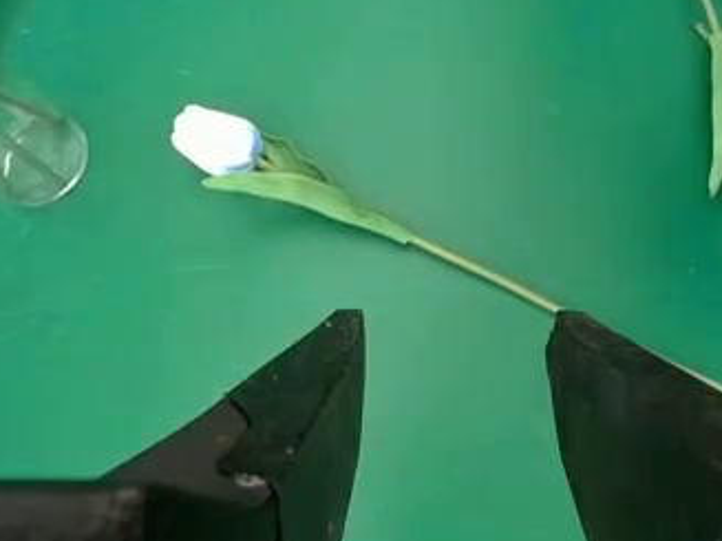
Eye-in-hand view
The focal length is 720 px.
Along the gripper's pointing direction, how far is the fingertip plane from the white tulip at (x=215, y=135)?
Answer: About 11.0 inches along the axis.
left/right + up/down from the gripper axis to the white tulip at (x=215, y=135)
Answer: Move 4.2 inches left and 1.3 inches down.
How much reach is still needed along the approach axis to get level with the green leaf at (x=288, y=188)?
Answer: That'd be 10.2 inches.
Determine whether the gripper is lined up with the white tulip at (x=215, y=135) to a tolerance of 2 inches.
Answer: No.
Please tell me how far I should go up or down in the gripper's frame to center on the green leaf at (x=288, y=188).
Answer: It's 2.2 inches down.
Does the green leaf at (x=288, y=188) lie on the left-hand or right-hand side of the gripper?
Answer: Should be left.
